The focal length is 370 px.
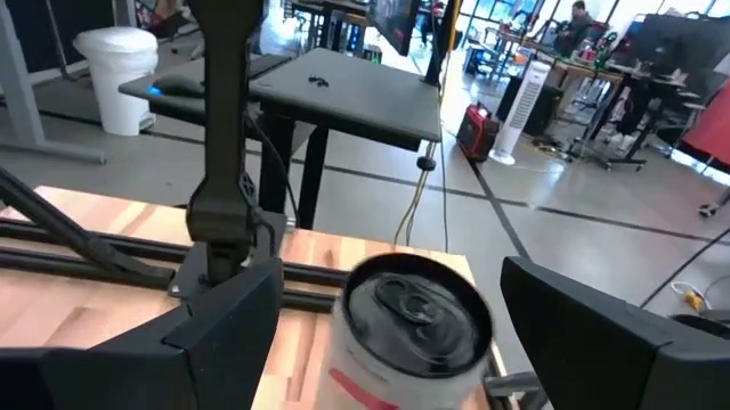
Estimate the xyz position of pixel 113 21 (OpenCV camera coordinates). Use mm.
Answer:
(-2076, -1562, 3044)

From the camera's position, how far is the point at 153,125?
266.1 cm

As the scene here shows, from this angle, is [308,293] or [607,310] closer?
[607,310]

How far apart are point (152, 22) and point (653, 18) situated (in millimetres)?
5221

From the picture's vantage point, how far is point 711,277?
251.4 cm

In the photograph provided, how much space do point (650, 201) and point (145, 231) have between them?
4.24 meters

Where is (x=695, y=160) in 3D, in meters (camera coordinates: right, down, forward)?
(4.215, -0.601, 4.598)

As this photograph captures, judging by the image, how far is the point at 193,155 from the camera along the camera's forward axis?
7.967 feet

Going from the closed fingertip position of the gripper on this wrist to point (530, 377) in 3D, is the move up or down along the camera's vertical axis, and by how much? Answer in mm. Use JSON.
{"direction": "down", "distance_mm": 188}

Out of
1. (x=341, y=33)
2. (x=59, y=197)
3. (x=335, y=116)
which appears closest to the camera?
(x=59, y=197)

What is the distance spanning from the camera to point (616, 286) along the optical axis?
7.233 ft

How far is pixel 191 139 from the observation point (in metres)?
2.62

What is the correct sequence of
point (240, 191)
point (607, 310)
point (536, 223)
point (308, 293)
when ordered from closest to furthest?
point (607, 310) → point (240, 191) → point (308, 293) → point (536, 223)

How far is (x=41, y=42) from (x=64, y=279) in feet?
11.23

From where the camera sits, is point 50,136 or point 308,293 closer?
point 308,293

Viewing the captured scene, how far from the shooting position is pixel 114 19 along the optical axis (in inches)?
117.08

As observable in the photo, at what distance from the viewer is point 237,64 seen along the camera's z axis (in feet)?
1.17

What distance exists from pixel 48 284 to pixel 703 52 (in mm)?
5148

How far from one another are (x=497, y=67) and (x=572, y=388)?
5.59 metres

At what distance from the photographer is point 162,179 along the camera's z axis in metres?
2.14

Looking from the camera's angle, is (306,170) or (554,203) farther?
(554,203)

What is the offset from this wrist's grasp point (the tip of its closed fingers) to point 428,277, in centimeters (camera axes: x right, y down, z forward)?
(1.5, 0.9, 3.4)

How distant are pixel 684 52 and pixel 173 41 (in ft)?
18.27

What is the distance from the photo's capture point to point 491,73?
5.07 m

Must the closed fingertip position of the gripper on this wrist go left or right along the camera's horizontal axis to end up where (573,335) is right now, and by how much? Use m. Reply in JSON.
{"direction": "right", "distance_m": 0.034}

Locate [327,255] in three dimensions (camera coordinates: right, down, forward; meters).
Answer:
(-0.057, 0.082, 0.625)

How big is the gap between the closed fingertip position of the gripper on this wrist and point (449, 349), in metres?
0.03
